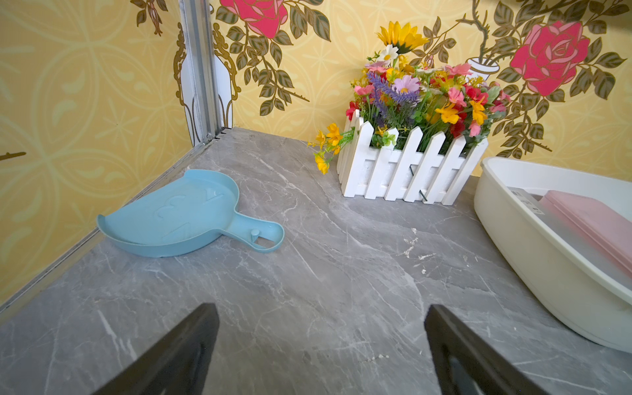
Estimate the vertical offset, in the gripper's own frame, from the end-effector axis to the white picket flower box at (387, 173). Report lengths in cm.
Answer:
Down 5 cm
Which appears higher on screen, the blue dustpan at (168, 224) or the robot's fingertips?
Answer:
The blue dustpan at (168, 224)
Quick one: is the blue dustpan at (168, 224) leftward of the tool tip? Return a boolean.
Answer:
True
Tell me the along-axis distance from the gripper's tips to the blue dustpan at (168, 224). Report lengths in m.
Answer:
Approximately 0.16 m
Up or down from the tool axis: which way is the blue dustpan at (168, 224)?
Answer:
Down
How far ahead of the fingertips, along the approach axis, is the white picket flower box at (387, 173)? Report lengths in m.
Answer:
Approximately 0.26 m
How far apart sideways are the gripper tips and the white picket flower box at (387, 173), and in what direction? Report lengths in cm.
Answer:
Right 11 cm
